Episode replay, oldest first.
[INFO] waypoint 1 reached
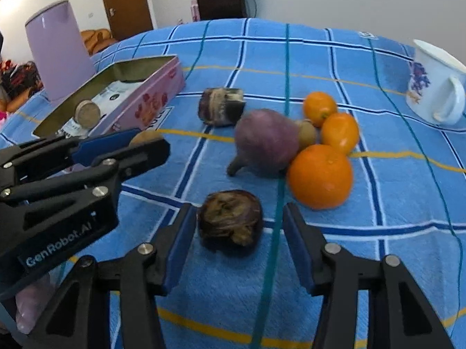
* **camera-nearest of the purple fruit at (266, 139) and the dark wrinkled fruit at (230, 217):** dark wrinkled fruit
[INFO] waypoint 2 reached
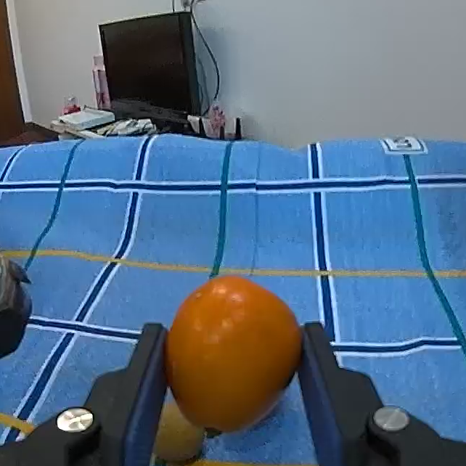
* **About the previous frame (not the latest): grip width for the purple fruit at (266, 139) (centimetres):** 4
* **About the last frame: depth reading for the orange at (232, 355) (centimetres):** 10
